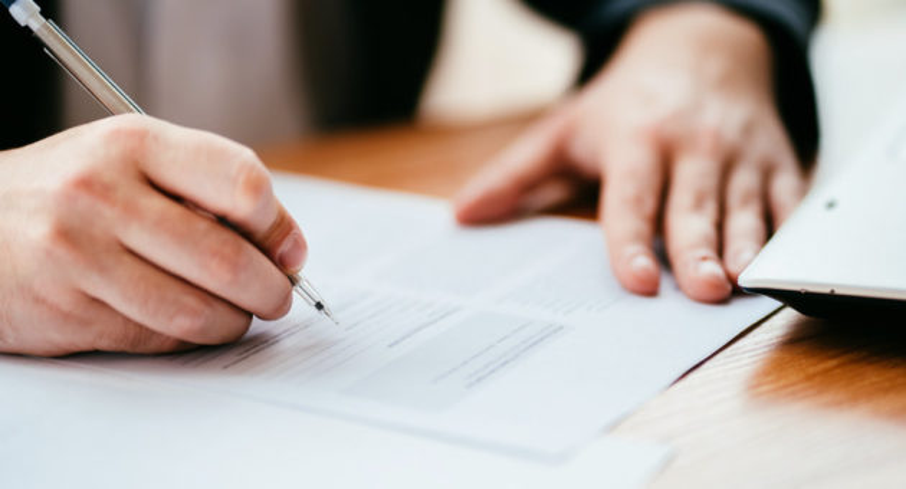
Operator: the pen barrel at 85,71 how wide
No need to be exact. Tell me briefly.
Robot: Roughly 9 mm.
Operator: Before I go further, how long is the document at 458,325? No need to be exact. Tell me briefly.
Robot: Probably 269 mm.
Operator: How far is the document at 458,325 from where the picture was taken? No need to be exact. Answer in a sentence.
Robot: The depth is 524 mm.
